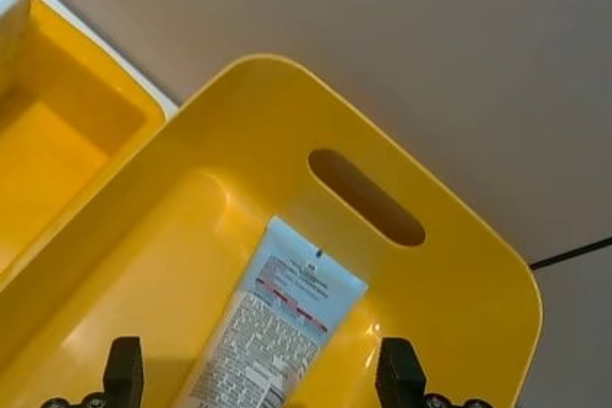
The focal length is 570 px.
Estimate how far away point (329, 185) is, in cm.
34.3
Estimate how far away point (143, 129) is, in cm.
29.5
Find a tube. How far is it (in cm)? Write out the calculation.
Position in the image: (292, 297)
Opposite edges: (207, 345), (293, 390)
Apparent size = √((293 − 207)² + (390 − 345)²) = 97 px
True size ≈ 5.9 cm
Depth = focal length × true size ÷ apparent size = 570 × 5.9 ÷ 97 = 34.7 cm
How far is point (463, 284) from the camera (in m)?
0.319
